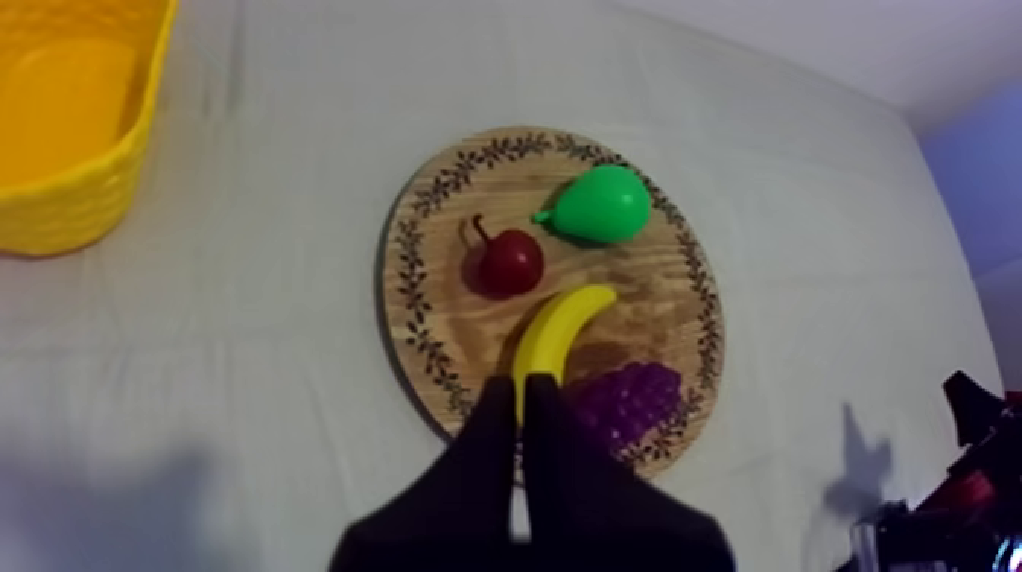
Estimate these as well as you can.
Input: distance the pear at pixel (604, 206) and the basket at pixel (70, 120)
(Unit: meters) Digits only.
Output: 0.451
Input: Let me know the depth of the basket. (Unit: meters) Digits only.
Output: 0.357
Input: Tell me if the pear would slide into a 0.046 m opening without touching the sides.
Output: no
